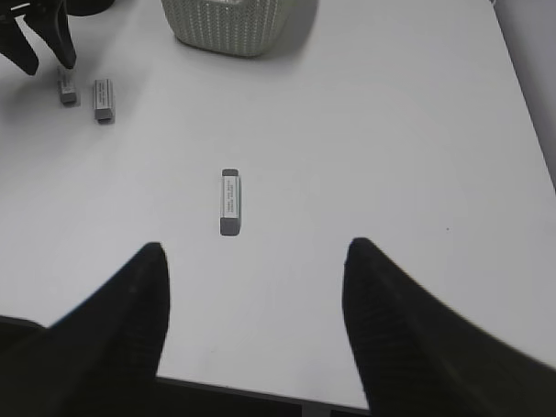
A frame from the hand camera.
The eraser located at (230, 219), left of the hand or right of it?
Left
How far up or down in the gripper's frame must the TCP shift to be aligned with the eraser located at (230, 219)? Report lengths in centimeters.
11.5 cm down
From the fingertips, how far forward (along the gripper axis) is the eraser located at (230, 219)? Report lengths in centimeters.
~23.4 cm
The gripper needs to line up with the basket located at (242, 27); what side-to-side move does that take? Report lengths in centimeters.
1.1 cm left
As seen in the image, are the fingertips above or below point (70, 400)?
Above
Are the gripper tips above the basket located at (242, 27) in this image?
No
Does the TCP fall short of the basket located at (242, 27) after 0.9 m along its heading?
No
